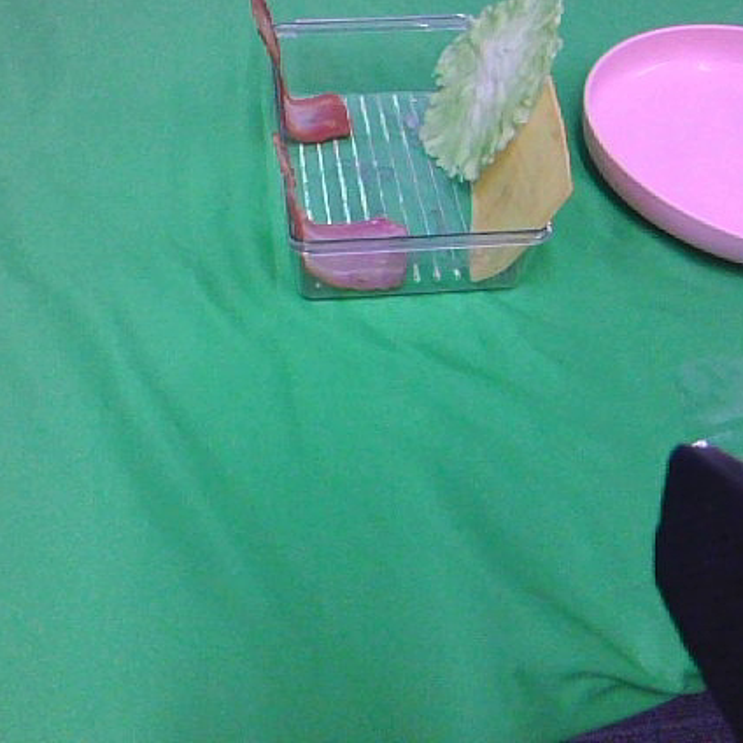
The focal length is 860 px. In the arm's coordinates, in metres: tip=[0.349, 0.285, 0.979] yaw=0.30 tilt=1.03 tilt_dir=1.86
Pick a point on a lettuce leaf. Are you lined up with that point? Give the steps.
Lettuce leaf: at (491, 69)
Spot straight below the gripper: below the image
Gap right in the image ≈ 0.114 m
Gap up in the image ≈ 0.364 m
Image right, in the arm's axes = (cos(yaw), sin(yaw)) = (cos(0.30), sin(0.30)) = (0.955, 0.296)
Image up, in the arm's axes = (-sin(yaw), cos(yaw)) = (-0.296, 0.955)
Move = gap right * image right + gap up * image up = 0.114 * (0.955, 0.296) + 0.364 * (-0.296, 0.955) = (0.001, 0.381) m
Target = tip + move = (0.349, 0.285) + (0.001, 0.381) = (0.350, 0.666) m
Length of the move = sqrt(0.001^2 + 0.381^2) = 0.381 m
Lined up (within 0.02 m)? 0.381 >= 0.02, so no
